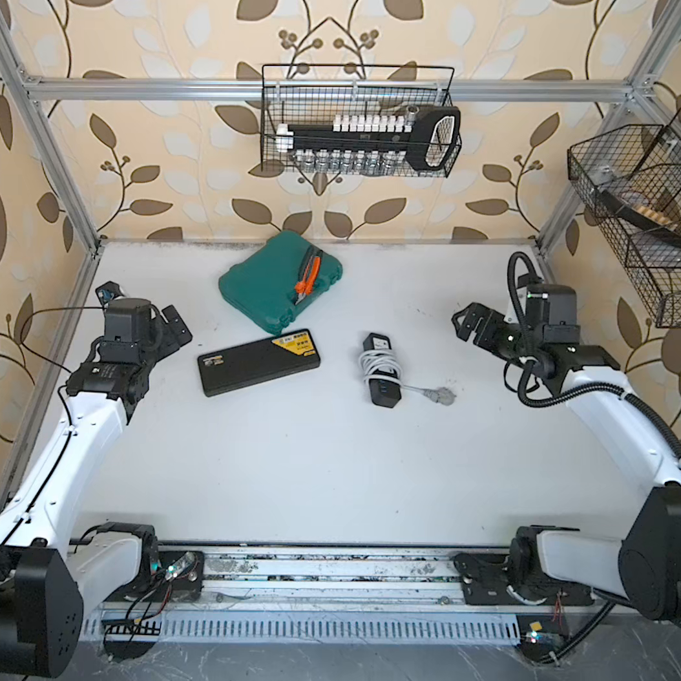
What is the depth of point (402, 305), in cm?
111.8
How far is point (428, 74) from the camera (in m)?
0.92
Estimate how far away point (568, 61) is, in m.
0.89
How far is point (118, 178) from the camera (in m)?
1.13
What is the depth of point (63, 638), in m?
0.42
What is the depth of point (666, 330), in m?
0.87
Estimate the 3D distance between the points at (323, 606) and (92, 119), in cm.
101.1
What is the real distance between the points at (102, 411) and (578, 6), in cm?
100.0
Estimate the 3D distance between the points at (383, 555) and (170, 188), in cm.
88.4
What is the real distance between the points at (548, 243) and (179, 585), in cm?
113.3
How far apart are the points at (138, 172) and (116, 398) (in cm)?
70.7
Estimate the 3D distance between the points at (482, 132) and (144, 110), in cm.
71.6
